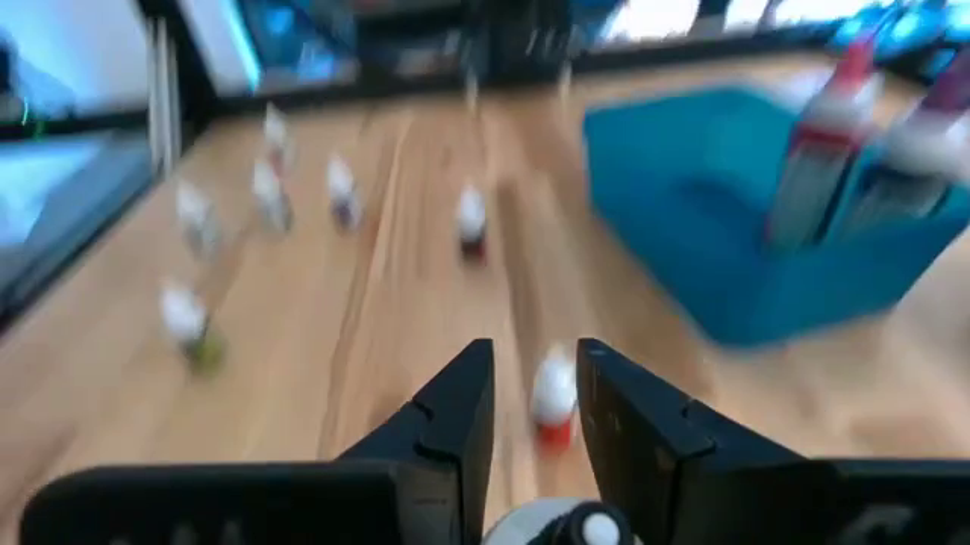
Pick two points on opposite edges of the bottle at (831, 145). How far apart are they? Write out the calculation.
Physical span: about 3.4 cm
Edge pixels: (795, 130), (857, 157)
Span in pixels = sqrt((857 - 795)^2 + (157 - 130)^2) = 68 px
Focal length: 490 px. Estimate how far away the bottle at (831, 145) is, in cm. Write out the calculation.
Depth = focal length * physical span / span in pixels = 490 * 3.4 / 68 = 24.5 cm
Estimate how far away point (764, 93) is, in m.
0.323
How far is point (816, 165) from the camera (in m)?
0.253
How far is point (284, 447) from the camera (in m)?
0.226
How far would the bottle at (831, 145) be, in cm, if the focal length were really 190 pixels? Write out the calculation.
Depth = focal length * physical span / span in pixels = 190 * 3.4 / 68 = 9.5 cm
